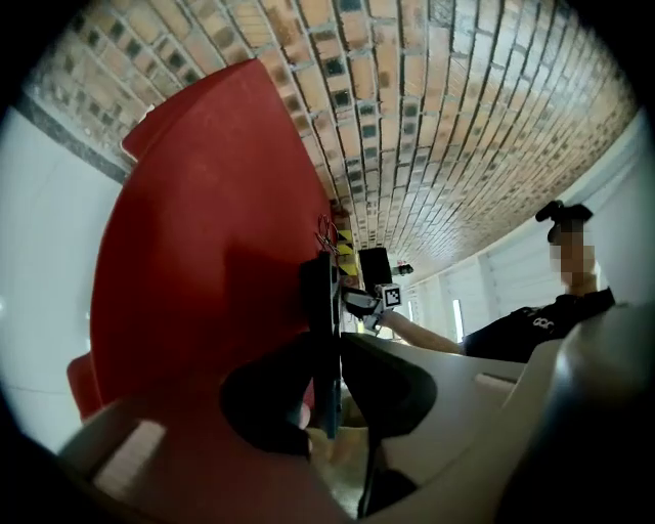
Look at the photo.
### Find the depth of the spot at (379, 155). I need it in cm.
44.3

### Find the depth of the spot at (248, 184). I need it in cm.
15.1

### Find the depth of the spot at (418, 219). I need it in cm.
85.6

